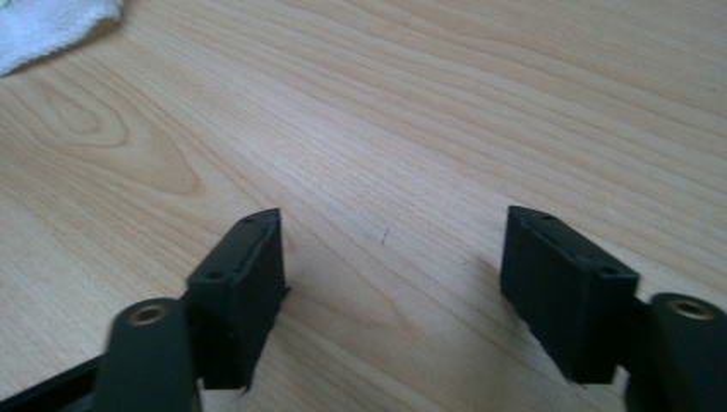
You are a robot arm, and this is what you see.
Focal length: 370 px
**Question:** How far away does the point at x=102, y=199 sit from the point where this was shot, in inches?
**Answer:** 4.8 in or so.

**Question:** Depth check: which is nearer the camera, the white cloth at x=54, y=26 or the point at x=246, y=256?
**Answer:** I'd say the point at x=246, y=256.

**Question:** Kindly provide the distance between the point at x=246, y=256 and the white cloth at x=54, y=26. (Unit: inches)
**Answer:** Looks like 6.7 in.

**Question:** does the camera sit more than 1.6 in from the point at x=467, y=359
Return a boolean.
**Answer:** True

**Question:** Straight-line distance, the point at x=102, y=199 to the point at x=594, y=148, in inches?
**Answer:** It comes to 6.8 in.

